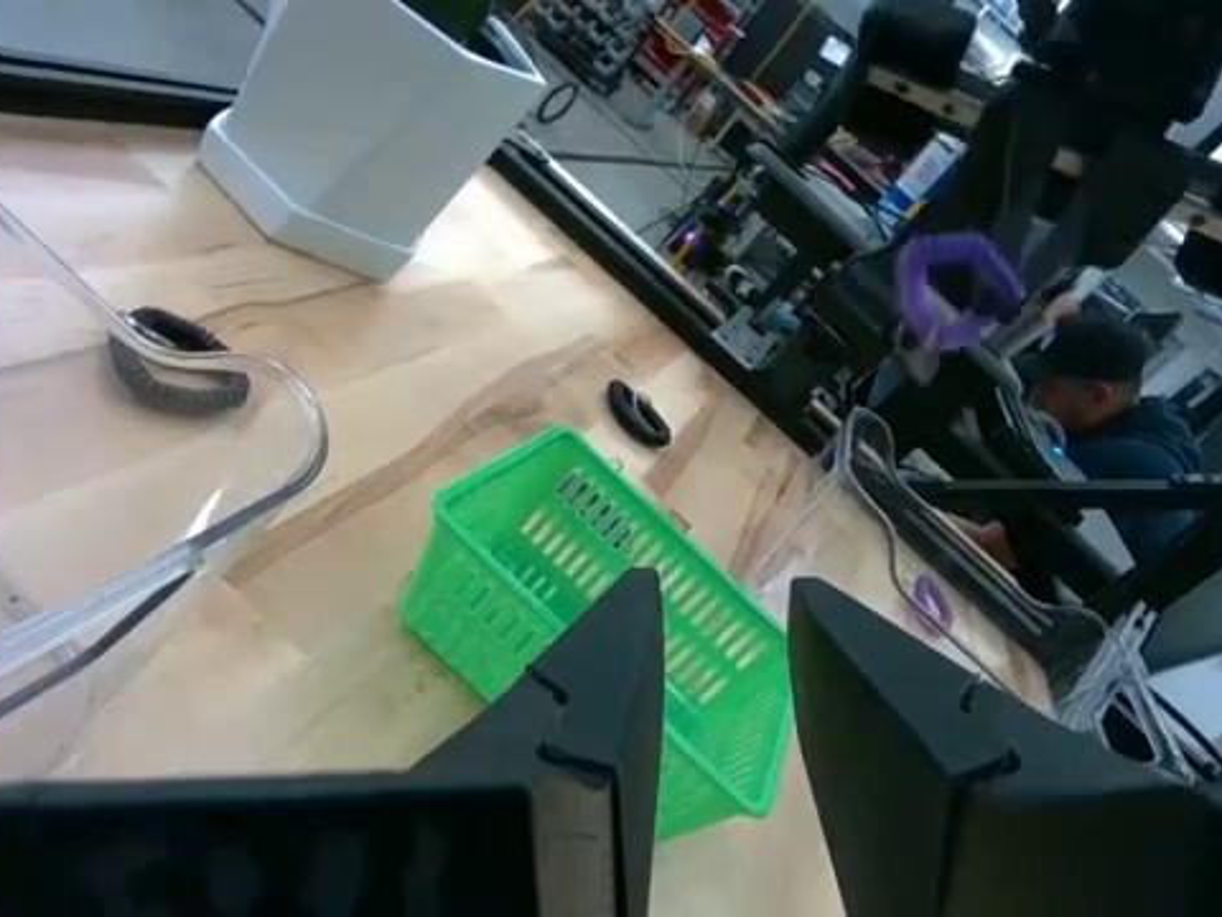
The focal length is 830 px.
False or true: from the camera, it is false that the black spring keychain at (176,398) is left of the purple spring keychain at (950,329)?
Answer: false
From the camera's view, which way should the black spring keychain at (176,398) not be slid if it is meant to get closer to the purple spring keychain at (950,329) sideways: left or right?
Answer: left
